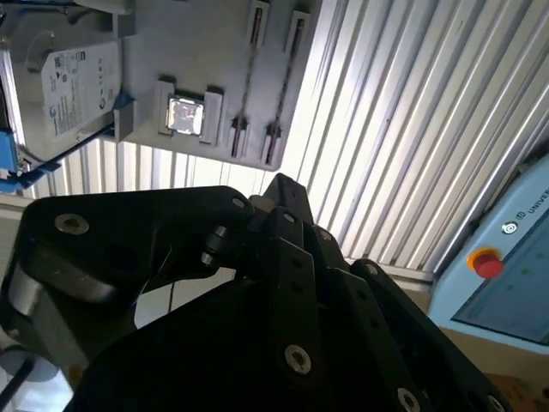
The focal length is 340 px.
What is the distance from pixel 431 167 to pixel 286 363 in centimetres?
37.0

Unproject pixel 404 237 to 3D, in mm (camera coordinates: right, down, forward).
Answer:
(167, 41, 433)

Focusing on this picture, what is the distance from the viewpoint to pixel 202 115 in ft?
1.09

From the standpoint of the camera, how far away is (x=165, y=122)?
1.114 ft

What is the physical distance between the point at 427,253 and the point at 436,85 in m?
0.22

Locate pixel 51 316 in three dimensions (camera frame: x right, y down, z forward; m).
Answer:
(-0.044, 0.022, 0.067)

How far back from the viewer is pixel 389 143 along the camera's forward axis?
36.6 cm

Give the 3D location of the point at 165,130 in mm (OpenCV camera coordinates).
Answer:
(-110, -77, 344)

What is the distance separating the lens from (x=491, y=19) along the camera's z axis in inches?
12.00

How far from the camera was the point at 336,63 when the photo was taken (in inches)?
12.81

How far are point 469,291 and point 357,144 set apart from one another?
0.25 meters

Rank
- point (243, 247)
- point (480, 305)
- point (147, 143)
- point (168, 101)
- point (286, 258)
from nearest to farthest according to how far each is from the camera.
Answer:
point (286, 258) → point (243, 247) → point (168, 101) → point (147, 143) → point (480, 305)

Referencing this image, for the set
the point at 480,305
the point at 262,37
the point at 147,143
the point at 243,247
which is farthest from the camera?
the point at 480,305

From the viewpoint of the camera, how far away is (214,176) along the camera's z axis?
38.8 cm

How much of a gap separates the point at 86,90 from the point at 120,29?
0.06 metres

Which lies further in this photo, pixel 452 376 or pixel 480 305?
pixel 480 305

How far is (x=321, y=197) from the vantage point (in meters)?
0.40

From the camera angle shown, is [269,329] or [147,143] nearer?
[269,329]

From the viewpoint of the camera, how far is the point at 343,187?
39.5 cm

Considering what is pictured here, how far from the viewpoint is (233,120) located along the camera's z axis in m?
0.34

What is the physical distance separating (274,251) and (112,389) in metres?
0.05

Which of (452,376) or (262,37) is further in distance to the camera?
(262,37)

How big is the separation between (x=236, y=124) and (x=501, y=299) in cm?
40.7
